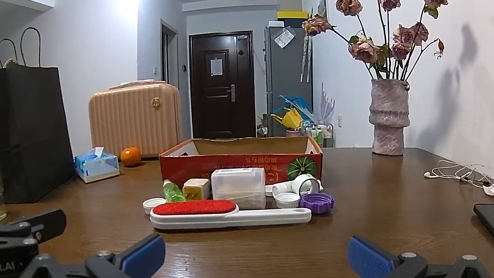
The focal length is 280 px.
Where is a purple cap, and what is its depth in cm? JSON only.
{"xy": [320, 204], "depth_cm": 42.0}
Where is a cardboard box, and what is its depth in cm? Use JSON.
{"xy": [283, 157], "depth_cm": 53.4}
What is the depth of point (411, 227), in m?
0.36
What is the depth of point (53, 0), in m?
2.48
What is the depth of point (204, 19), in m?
4.66
